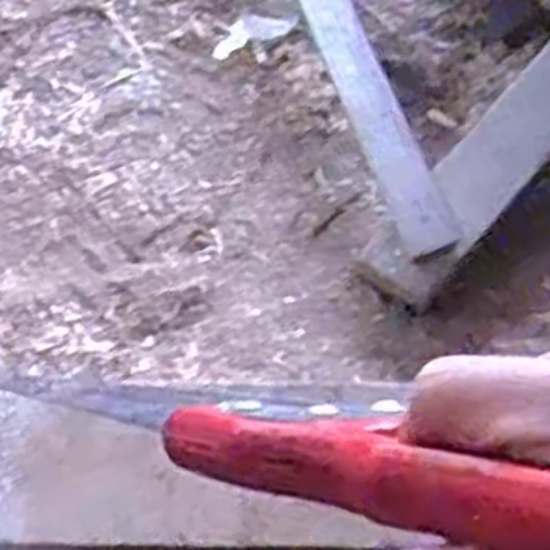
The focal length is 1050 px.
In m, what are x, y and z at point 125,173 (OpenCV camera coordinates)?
(-0.118, -0.081, 0.823)

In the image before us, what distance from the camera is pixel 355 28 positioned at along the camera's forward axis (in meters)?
0.847

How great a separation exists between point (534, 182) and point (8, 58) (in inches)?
17.06

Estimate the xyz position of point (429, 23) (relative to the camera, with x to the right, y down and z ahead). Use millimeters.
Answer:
(138, -225, 940)

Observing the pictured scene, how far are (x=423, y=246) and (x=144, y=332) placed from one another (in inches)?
8.28

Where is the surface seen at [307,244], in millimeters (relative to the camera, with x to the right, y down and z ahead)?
(24, -24, 814)

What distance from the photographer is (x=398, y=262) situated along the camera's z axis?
781 millimetres

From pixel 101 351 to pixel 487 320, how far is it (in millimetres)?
275

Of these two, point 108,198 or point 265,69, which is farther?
point 265,69

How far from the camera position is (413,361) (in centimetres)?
77.3

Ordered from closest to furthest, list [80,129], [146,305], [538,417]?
[538,417] → [146,305] → [80,129]

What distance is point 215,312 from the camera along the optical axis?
76.9cm

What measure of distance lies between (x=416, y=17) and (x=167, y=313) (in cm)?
37.7

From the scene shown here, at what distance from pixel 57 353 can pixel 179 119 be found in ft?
0.768

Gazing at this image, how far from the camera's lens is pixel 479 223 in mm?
780

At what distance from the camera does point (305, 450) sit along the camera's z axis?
27.3 cm

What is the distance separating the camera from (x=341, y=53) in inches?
32.74

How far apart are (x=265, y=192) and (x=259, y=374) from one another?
0.160 metres

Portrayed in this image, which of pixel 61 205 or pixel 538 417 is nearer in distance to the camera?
pixel 538 417

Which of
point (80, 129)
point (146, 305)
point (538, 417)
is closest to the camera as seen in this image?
point (538, 417)

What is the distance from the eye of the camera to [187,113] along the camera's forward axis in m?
0.863

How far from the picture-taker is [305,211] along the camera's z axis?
32.95 inches
